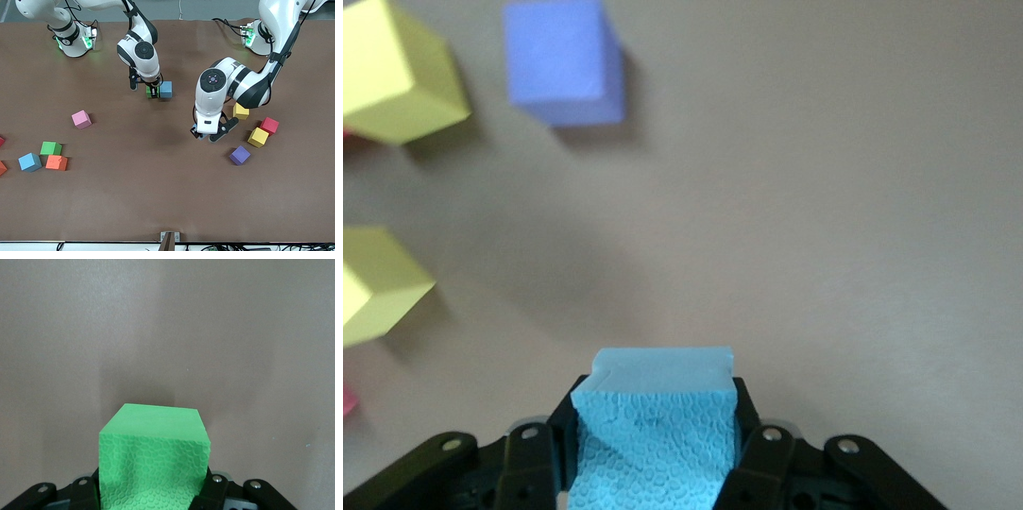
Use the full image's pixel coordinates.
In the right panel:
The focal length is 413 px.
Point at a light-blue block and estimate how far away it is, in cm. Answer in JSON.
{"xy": [653, 426], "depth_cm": 13.0}
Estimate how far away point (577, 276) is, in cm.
31.7
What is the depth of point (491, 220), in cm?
31.8
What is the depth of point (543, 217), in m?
0.316
